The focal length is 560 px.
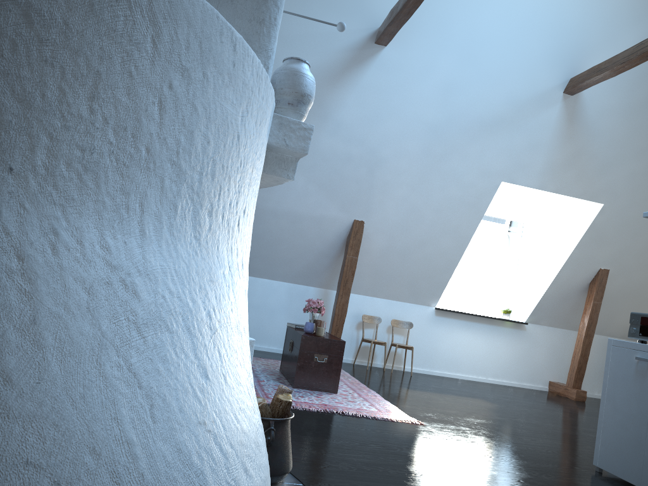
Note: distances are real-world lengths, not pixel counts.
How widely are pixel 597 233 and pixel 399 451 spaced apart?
5169 millimetres

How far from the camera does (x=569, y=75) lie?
606cm

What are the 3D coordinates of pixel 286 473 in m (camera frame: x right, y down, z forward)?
(-0.17, 1.07, 2.61)

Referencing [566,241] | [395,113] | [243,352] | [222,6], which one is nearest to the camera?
[243,352]

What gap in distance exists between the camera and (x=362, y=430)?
3941 mm

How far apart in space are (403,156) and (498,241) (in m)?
8.42

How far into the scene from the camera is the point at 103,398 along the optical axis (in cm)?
98

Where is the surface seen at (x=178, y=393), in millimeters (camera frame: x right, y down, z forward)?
(-295, 307, 1140)

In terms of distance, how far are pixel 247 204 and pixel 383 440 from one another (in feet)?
8.11

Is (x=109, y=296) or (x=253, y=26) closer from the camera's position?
(x=109, y=296)

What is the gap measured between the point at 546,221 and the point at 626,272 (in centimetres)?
127

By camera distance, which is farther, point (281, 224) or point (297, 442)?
point (281, 224)

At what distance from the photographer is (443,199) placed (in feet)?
22.8

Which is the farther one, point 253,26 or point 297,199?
point 297,199

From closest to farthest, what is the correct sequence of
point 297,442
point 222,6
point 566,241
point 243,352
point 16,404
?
point 16,404 → point 243,352 → point 222,6 → point 297,442 → point 566,241

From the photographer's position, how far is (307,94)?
7.78ft

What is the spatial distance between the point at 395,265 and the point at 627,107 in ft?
10.8

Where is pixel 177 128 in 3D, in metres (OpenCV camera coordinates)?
(-0.36, -0.28, 1.37)

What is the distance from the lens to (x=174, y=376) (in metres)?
1.16

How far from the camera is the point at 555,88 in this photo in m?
6.14

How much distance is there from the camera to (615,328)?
8540 millimetres

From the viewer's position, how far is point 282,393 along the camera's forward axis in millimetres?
2808

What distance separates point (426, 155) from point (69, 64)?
5738 mm
